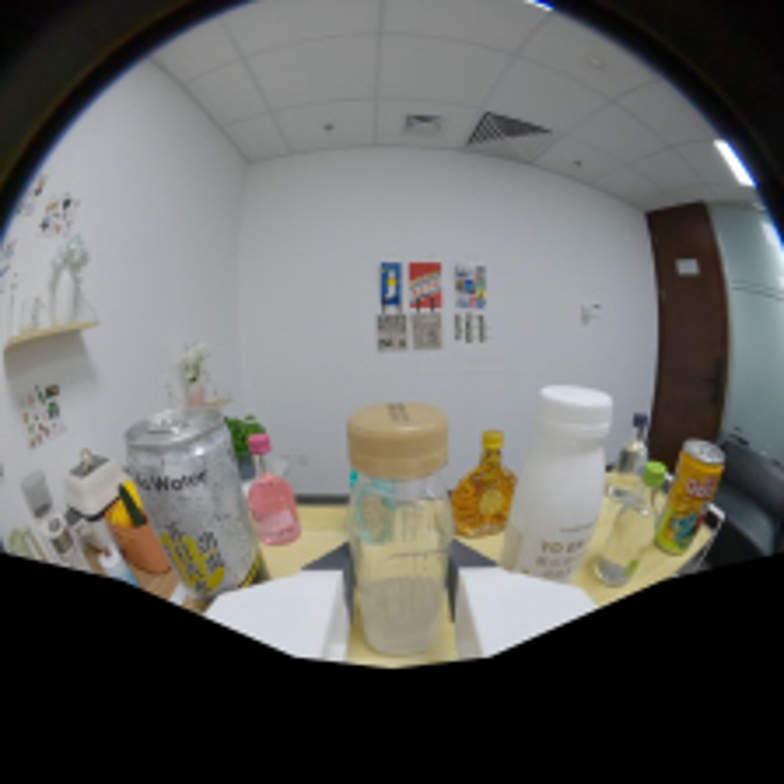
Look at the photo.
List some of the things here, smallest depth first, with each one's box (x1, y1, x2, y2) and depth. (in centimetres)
- silver beverage can: [126, 410, 270, 602]; 9.6 cm
- white plastic bottle: [500, 385, 612, 584]; 12.1 cm
- pink glass bottle: [248, 434, 301, 546]; 22.7 cm
- amber glass bottle: [452, 430, 518, 539]; 23.7 cm
- green potted plant: [224, 413, 266, 480]; 124.7 cm

